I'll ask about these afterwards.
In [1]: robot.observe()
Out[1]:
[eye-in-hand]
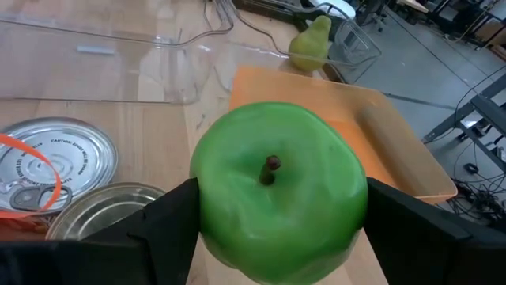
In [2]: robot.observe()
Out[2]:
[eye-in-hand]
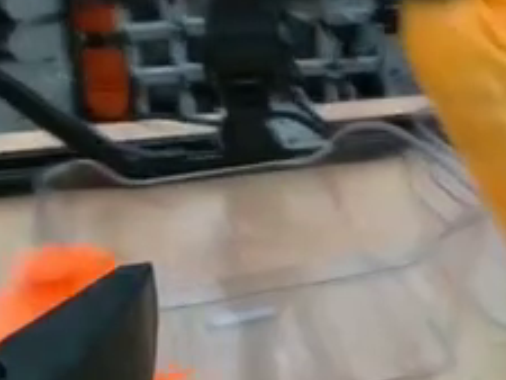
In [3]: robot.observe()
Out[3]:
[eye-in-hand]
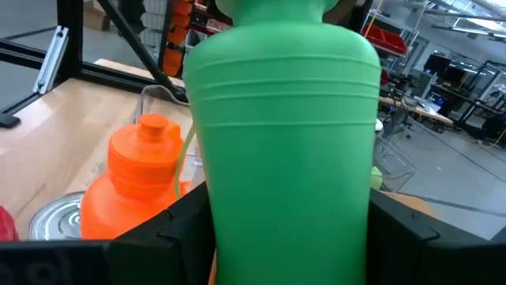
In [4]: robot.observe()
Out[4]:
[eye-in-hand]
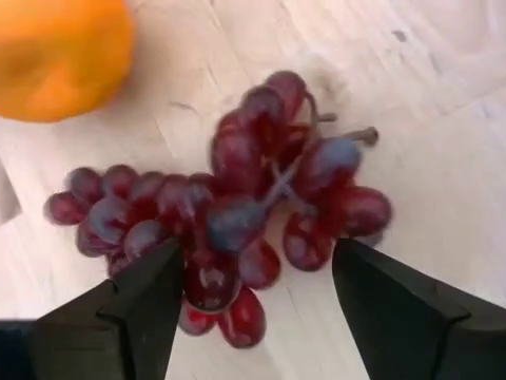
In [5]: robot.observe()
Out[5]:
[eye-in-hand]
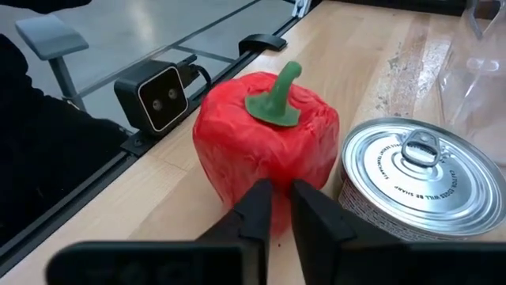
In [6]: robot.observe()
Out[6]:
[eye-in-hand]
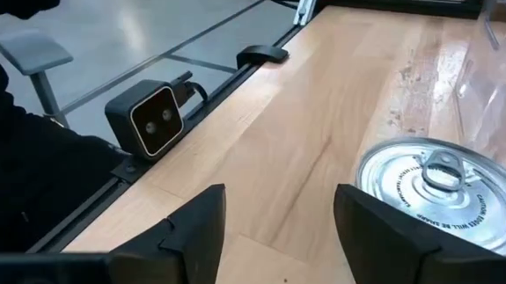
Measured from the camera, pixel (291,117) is 0.264 meters away.
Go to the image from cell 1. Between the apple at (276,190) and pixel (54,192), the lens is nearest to the apple at (276,190).
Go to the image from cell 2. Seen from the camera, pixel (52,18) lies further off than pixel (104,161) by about 1.876 meters.
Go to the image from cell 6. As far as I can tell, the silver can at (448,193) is 0.151 meters from the camera.
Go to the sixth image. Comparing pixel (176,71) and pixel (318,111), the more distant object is pixel (176,71).
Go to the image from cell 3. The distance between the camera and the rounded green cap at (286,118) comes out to 0.063 meters.
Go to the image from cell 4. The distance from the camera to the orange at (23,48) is 0.105 meters.
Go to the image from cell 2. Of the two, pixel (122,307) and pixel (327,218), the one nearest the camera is pixel (122,307).
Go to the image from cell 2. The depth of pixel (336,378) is 0.443 meters.
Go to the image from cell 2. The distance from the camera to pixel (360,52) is 2.347 meters.
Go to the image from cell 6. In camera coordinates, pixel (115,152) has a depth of 0.583 meters.
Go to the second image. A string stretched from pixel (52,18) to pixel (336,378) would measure 2.376 meters.
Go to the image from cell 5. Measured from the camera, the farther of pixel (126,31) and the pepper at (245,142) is pixel (126,31).
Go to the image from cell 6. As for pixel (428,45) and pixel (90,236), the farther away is pixel (428,45).
